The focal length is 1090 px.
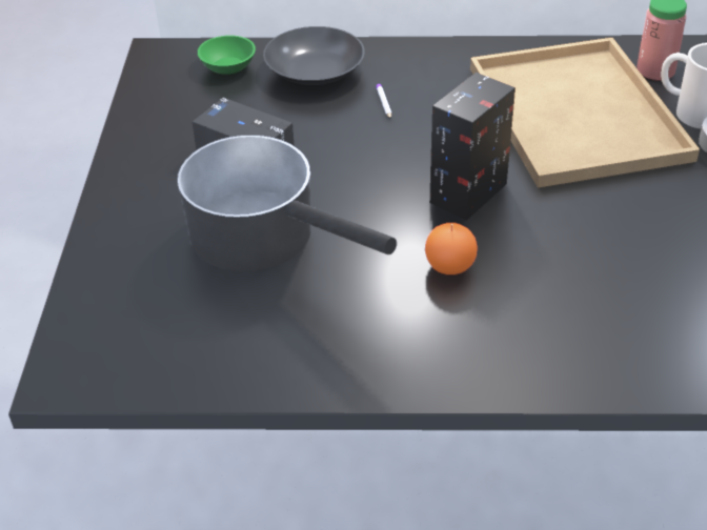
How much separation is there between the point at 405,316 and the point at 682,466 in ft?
3.46

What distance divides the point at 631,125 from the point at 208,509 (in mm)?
1085

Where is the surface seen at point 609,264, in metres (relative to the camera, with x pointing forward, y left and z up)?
(1.408, -0.331, 0.001)

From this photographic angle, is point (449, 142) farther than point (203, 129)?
No

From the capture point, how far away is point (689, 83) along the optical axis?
1.59 meters

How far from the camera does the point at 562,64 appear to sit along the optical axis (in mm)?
1754

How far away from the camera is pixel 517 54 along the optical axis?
1.75 m

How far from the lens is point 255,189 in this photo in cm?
153.0

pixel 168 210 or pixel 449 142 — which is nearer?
pixel 449 142

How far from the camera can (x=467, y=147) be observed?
1.40 meters

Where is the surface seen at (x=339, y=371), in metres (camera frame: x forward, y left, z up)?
(1.283, 0.017, -0.125)

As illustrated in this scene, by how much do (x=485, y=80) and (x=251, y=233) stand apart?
0.37m

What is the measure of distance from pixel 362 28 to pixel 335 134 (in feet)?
1.76

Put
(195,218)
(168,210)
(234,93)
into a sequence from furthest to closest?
1. (234,93)
2. (168,210)
3. (195,218)

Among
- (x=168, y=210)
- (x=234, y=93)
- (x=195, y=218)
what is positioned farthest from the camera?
(x=234, y=93)

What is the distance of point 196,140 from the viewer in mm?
1581

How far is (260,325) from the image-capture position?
1342mm

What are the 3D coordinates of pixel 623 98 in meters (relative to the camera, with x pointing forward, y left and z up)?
(1.680, -0.415, 0.257)

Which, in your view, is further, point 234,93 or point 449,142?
point 234,93

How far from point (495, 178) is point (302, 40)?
0.48 meters

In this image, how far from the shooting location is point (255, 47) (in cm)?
175.9

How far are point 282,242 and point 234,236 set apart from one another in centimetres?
6.6

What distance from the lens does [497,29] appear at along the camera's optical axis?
6.872 ft
